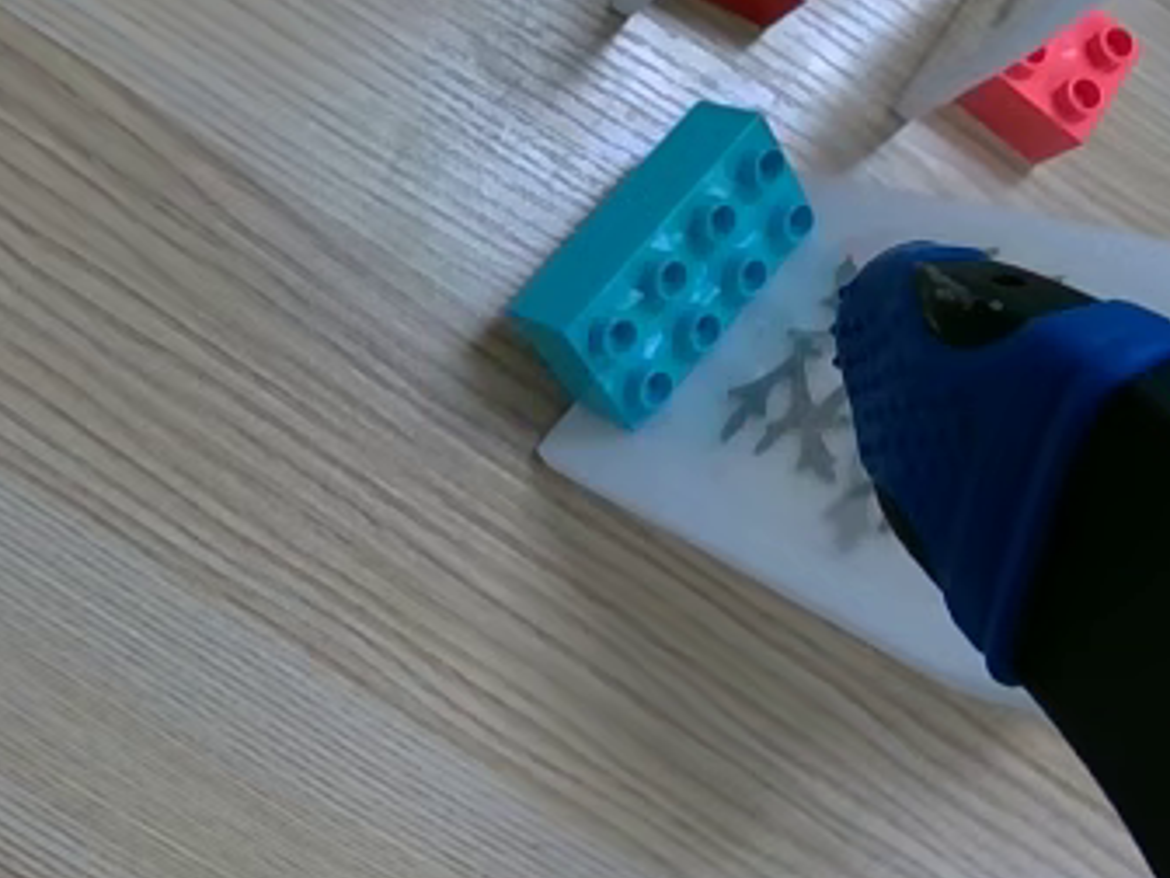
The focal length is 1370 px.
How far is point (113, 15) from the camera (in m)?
0.30
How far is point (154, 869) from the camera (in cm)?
27.4
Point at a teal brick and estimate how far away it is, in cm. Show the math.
Pixel: (649, 280)
Edge pixels: (605, 198), (732, 318)
Span in the image = sqrt((732 - 605)**2 + (318 - 198)**2) = 175 px
Actual span ~ 3.6 cm
Distance = focal length * actual span / span in the image = 1370 * 3.6 / 175 = 28.2 cm
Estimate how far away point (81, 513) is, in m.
0.28
